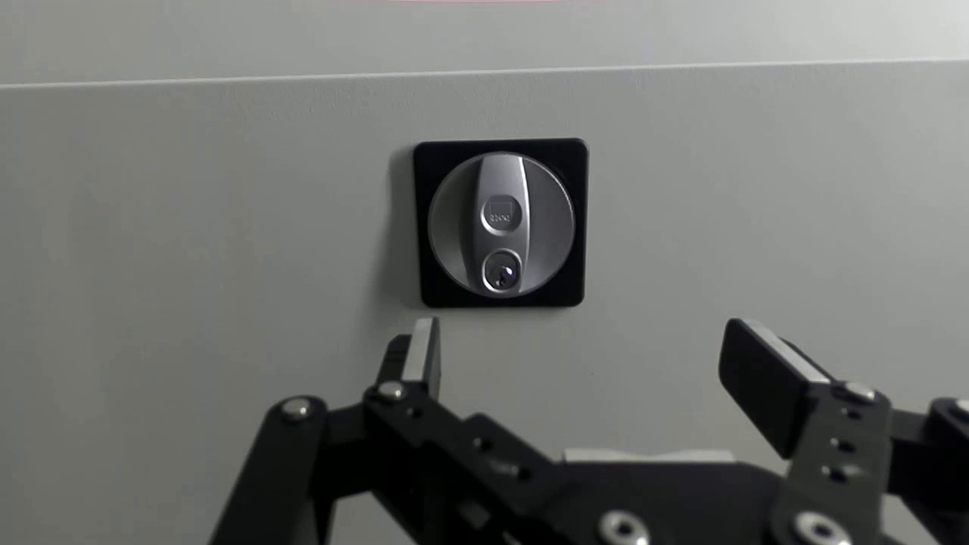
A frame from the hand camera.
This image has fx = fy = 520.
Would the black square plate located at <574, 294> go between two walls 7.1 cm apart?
No
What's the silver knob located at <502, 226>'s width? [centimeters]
Something like 7.8 cm.
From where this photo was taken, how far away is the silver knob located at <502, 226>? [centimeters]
I'd say 27.3 cm.
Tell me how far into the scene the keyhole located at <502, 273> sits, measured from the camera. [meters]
About 0.276 m from the camera.
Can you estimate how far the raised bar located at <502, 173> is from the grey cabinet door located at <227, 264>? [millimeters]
Approximately 167 mm.
